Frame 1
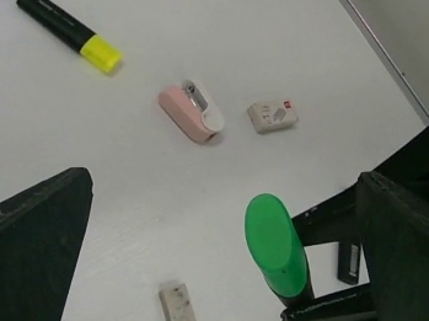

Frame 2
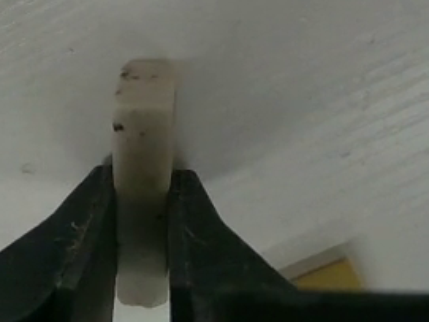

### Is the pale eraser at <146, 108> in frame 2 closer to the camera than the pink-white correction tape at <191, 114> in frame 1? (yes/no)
yes

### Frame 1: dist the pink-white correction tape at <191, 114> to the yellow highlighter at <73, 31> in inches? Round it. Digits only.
5

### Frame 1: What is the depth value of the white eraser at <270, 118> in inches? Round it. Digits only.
21

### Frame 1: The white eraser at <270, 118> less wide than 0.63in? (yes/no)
no

